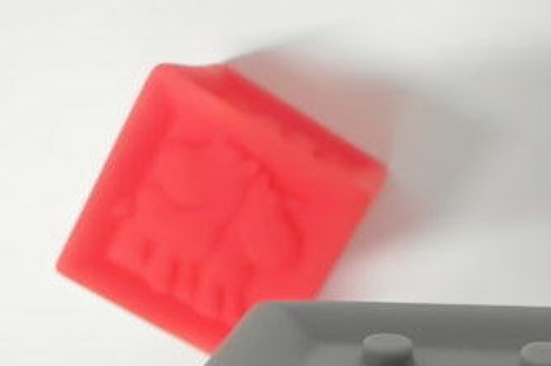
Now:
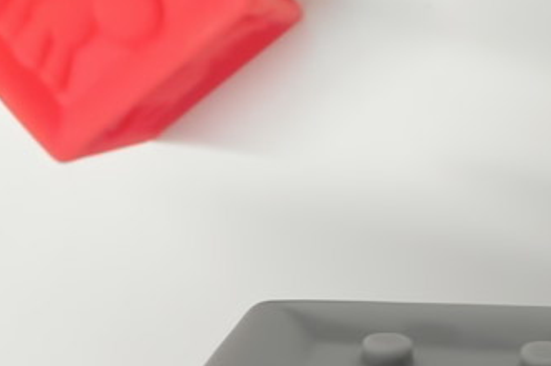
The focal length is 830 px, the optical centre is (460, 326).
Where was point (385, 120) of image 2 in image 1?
[483, 225]
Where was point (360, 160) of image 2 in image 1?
[474, 266]
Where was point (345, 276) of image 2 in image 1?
hidden
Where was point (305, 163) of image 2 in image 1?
[430, 287]
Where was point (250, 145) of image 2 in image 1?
[381, 290]
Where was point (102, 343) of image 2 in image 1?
out of view
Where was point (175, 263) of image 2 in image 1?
out of view
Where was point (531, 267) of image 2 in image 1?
out of view
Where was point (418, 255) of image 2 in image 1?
out of view
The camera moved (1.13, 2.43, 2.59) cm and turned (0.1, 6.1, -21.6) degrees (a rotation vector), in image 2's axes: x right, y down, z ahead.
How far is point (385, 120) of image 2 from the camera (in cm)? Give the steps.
Same point in image 1: (483, 225)
Lens distortion: small
Without the rotation = (483, 225) rotated by (-0.1, -6.1, 21.6) degrees = (432, 225)
Disparity in y = 225 − 120 = 105 px
Pixels from centre = 225 − 326 = -101 px
Depth = (focal length × move down − pixels from centre × move ahead) / disparity = (830 × 2.43 − (-101) × 2.59) / 105 = (2016.9 − (-261.59)) / 105 = 2278.49 / 105 = 21.7 cm
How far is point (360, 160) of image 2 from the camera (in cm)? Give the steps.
Same point in image 1: (474, 266)
Lens distortion: small
Without the rotation = (474, 266) rotated by (-0.1, -6.1, 21.6) degrees = (408, 260)
Disparity in y = 260 − 160 = 100 px
Pixels from centre = 260 − 326 = -66 px
Depth = (focal length × move down − pixels from centre × move ahead) / disparity = (830 × 2.43 − (-66) × 2.59) / 100 = (2016.9 − (-170.94)) / 100 = 2187.84 / 100 = 21.9 cm
